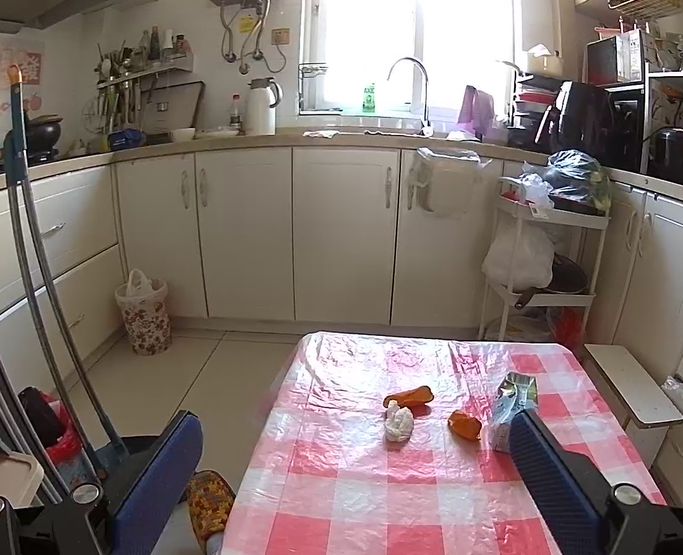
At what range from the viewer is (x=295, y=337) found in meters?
1.51

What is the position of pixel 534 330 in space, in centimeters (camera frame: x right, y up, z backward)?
(70.6, -18.5, -125.5)

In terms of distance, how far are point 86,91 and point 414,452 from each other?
7.135ft

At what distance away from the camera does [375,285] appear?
141.0 cm

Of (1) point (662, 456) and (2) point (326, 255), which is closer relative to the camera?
(1) point (662, 456)

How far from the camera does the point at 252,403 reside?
3.737 feet

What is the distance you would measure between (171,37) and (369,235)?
1.46m

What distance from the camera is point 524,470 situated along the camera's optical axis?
0.09m

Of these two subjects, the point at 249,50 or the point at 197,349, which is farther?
the point at 249,50

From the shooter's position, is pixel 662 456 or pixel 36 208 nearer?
pixel 662 456

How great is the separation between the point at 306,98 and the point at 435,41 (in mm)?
715

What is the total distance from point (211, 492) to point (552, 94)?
5.994 ft

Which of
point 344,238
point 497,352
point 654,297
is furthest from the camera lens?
point 344,238

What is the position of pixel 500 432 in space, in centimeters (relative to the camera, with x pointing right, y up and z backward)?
(19.0, -18.2, -39.8)

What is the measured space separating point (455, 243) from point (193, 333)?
3.632ft

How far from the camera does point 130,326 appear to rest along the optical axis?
4.286 feet

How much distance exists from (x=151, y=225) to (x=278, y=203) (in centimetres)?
53.1

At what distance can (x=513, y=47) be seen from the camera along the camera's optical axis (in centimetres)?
156.6

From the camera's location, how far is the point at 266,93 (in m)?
1.56

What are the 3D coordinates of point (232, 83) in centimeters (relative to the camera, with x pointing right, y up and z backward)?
(-53.7, 95.7, -164.6)

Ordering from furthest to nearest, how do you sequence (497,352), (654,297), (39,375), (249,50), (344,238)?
(249,50) > (344,238) > (39,375) > (654,297) > (497,352)

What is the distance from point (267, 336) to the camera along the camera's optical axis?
4.982 feet

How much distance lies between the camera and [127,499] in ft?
0.21
